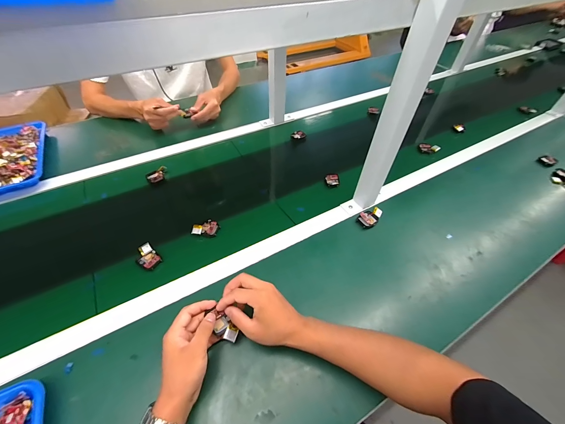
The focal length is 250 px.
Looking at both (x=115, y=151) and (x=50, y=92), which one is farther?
(x=50, y=92)

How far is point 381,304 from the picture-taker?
0.457 meters

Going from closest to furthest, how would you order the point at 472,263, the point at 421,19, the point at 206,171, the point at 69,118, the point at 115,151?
the point at 421,19
the point at 472,263
the point at 115,151
the point at 206,171
the point at 69,118

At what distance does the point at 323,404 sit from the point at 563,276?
1436mm

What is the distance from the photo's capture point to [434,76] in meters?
1.182

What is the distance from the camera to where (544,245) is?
1.949ft

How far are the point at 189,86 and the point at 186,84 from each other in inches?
0.48

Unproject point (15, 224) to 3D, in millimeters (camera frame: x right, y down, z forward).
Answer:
(-576, 27, 545)

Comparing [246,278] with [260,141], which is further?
[260,141]

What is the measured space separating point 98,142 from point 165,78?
34.4 cm

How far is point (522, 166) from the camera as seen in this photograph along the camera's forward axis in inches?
27.28

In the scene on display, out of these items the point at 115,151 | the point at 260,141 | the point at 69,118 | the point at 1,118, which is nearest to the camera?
the point at 115,151

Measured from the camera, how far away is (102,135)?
2.591 ft

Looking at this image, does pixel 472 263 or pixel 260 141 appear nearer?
pixel 472 263

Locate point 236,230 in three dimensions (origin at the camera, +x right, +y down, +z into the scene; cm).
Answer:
(-10.3, 4.1, 56.5)

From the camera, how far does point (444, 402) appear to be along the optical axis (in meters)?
0.319

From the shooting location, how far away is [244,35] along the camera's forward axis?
26.9 cm

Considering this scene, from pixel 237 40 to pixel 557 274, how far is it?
5.361 ft

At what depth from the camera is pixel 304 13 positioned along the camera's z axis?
281mm

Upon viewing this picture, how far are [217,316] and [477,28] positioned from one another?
1369 mm

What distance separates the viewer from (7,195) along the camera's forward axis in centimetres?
59.3

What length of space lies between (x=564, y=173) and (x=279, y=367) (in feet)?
2.781

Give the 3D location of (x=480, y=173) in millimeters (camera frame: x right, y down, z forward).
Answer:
(536, -105, 685)
